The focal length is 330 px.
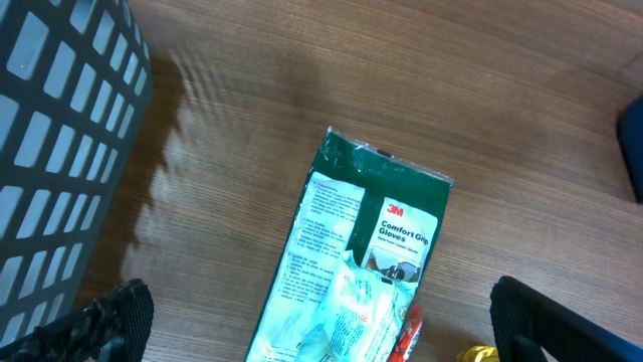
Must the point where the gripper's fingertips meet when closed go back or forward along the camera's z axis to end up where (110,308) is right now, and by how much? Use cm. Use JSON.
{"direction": "back", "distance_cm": 1.9}

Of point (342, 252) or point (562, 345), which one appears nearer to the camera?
point (562, 345)

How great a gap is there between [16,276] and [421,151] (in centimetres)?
32.0

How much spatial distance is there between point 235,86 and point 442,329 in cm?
30.9

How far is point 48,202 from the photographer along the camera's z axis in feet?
0.589

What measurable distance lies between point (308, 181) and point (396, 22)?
7.82 inches

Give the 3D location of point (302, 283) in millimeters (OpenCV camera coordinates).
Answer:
(-17, 88, 284)

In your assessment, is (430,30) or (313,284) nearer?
(313,284)

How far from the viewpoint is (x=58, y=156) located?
6.93 inches

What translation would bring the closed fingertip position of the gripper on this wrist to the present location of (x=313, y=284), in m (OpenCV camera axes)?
(-0.007, 0.056, 0.190)

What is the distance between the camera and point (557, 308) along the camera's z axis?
72 millimetres

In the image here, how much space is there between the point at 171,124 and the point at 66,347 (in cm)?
27.1

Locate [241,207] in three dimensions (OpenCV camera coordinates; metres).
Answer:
(-0.075, 0.024, 0.302)

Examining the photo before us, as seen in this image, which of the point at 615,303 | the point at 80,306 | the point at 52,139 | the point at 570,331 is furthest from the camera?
the point at 615,303

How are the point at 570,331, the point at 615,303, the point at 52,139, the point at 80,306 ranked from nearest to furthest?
the point at 570,331
the point at 52,139
the point at 80,306
the point at 615,303

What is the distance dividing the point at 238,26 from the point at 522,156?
326 mm

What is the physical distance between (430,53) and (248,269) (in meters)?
0.289

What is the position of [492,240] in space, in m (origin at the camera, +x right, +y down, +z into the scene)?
(0.174, 0.060, 0.331)

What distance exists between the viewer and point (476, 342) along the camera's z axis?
316mm

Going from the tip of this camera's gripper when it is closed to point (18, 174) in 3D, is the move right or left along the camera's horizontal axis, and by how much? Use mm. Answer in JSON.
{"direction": "left", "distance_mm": 140}

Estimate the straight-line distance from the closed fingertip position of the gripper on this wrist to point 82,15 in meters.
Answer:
0.184

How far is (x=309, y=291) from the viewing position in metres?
0.284

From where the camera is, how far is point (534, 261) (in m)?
0.335

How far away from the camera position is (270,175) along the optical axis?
310mm

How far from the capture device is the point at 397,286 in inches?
10.74

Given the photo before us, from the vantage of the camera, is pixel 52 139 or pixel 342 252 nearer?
pixel 52 139

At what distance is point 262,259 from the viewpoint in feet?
0.981
